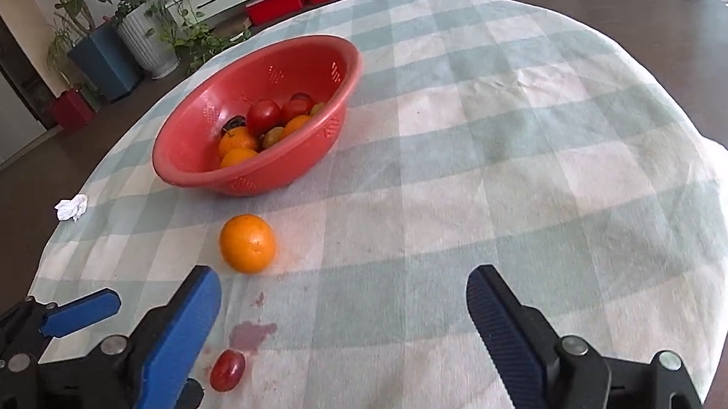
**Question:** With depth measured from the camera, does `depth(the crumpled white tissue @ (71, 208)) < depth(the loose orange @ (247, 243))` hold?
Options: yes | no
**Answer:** no

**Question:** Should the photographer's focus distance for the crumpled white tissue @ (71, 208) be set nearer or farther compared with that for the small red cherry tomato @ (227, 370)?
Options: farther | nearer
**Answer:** farther

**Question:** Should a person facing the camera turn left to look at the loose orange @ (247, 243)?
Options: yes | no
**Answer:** no

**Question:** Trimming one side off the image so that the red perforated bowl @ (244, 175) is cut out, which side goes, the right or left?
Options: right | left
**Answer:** left

